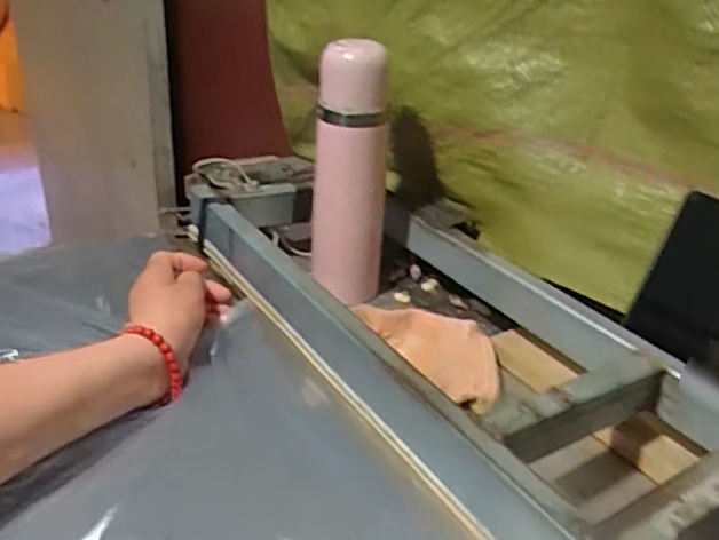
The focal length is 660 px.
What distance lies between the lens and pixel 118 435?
0.473 metres

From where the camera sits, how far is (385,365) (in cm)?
42.9

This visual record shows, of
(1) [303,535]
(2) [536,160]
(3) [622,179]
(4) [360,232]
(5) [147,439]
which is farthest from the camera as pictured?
(4) [360,232]

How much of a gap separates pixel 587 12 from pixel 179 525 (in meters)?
0.485

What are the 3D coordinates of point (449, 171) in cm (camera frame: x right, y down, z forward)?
(8.9, -9.8, 65.1)

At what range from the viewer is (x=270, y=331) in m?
0.567

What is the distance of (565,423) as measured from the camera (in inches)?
16.06

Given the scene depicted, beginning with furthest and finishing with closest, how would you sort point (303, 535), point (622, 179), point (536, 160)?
point (536, 160)
point (622, 179)
point (303, 535)

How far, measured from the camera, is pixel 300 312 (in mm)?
501

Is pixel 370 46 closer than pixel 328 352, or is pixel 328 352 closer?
pixel 328 352

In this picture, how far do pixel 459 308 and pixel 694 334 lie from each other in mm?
229

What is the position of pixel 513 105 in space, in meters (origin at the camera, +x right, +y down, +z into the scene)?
(0.140, -0.149, 0.595)

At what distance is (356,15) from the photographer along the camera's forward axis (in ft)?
2.142

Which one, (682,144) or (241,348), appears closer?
(682,144)

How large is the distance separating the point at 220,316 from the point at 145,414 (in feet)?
0.404

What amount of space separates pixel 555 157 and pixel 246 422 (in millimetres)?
346

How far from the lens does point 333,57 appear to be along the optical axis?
1.835 feet

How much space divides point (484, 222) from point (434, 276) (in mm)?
88

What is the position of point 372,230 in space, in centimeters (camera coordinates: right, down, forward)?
(1.3, -3.9, 65.1)

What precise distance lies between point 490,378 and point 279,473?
19.7 centimetres

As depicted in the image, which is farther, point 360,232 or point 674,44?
point 360,232

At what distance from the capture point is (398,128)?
0.686m

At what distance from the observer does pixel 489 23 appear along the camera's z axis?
1.935ft
